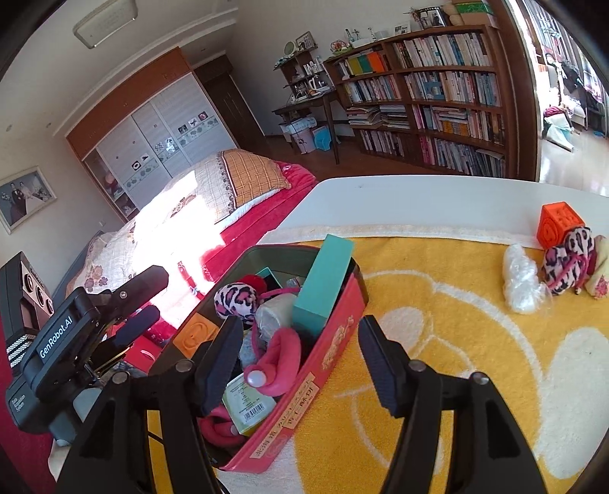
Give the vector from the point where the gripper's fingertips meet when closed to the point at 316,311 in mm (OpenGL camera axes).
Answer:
(11, -2, -44)

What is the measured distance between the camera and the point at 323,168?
2.341 meters

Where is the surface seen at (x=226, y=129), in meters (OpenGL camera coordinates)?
(-1.201, 2.142, -3.259)

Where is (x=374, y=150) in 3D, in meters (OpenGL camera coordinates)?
(0.752, 1.103, -2.093)

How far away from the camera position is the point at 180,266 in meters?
1.219

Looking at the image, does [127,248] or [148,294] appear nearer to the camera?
[148,294]

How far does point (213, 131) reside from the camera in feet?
10.497

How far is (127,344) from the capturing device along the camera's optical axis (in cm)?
16.7

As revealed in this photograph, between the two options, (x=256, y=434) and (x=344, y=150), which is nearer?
(x=256, y=434)

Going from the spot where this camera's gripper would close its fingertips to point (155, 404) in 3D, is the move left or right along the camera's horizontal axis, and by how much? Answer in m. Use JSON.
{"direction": "left", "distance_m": 0.053}

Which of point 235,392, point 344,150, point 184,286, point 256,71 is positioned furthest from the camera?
point 256,71

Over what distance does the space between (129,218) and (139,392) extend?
4.383 meters

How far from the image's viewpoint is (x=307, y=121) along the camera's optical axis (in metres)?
2.763

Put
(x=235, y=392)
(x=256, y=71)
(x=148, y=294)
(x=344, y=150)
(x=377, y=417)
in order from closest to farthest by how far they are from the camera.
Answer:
1. (x=148, y=294)
2. (x=377, y=417)
3. (x=235, y=392)
4. (x=344, y=150)
5. (x=256, y=71)

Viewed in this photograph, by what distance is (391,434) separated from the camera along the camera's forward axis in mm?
141

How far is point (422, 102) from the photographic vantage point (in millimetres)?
1192

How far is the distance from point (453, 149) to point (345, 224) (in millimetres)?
1555

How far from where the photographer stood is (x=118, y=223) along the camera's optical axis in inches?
118.21

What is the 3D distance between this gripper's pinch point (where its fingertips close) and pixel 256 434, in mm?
100

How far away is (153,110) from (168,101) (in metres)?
0.277

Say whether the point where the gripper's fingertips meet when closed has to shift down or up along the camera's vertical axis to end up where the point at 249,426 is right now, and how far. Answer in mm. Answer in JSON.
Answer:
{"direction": "down", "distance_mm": 98}

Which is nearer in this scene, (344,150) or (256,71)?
(344,150)

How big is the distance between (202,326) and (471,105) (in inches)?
64.83

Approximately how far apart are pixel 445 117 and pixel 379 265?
1575 millimetres

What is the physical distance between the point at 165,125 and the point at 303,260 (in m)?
3.911

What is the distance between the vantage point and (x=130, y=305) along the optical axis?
11.4cm

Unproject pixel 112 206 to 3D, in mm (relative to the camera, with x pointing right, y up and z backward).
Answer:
(-3195, 911, -2964)
